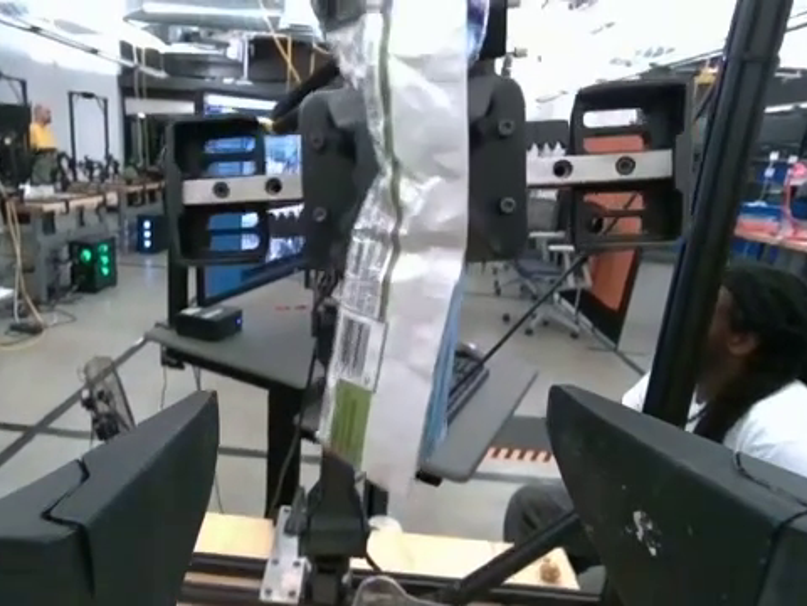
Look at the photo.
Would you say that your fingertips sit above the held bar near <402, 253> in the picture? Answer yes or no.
No.
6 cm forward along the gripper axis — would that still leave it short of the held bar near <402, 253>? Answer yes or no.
No
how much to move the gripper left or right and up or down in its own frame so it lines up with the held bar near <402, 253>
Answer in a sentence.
To center the held bar near <402, 253> on the tool axis, the gripper moves 0.7 cm to the right and 2.3 cm up.
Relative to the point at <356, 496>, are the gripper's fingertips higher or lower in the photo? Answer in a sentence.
The gripper's fingertips are higher in the photo.
